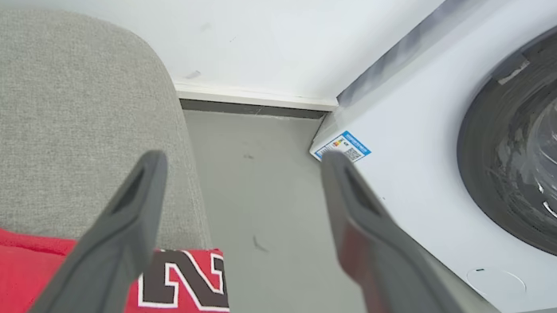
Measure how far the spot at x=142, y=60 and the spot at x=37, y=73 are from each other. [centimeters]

10.2 centimeters

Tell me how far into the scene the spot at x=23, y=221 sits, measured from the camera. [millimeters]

230 millimeters

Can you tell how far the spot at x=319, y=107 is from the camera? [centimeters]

83.4 centimeters

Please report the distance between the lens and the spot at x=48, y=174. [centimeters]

25.3 centimeters

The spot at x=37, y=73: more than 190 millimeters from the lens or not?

yep

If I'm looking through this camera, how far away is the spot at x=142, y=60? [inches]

14.4 inches

